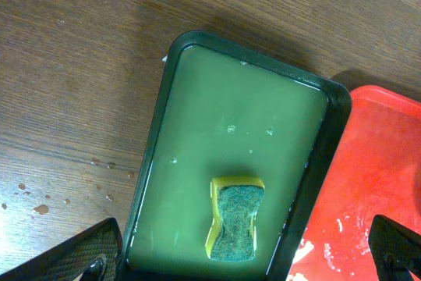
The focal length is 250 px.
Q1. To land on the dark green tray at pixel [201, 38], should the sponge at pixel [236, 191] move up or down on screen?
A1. up

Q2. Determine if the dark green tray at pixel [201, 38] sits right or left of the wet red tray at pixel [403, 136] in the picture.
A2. left

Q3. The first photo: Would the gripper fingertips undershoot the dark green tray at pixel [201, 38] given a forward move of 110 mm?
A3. Yes

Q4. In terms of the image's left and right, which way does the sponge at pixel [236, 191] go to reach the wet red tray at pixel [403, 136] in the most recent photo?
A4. right

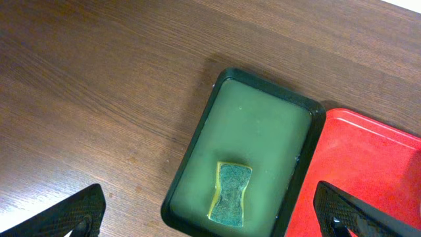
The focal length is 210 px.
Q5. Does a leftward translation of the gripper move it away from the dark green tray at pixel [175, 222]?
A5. No

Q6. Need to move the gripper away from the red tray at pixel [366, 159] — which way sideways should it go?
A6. left

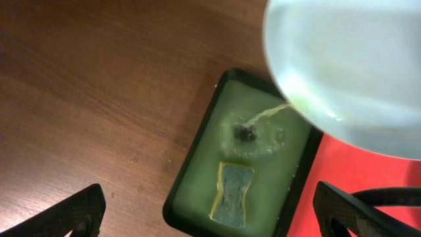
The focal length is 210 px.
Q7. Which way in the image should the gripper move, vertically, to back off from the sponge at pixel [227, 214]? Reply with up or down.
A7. up

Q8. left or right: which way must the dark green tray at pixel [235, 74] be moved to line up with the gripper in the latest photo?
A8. left

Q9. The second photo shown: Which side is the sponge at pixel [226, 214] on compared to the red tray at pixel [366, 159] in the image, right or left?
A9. left

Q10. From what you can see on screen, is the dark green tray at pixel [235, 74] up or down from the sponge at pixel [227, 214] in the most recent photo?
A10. up

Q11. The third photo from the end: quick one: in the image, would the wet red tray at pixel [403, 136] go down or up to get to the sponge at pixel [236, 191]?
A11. down

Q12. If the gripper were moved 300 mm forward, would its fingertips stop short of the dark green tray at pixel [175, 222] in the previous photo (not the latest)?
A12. No

